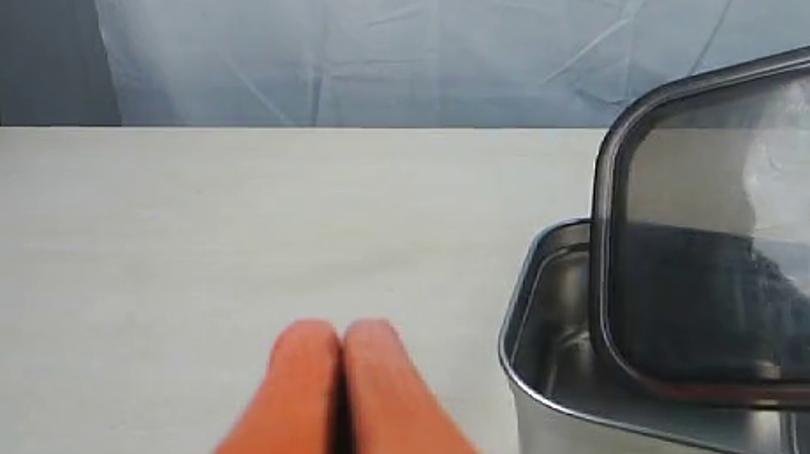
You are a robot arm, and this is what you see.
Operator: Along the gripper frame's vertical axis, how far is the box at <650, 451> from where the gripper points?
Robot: Down by 14.2 centimetres.
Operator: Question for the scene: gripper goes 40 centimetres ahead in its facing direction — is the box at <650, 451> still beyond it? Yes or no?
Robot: No.
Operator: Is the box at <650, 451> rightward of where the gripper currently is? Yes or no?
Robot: Yes.
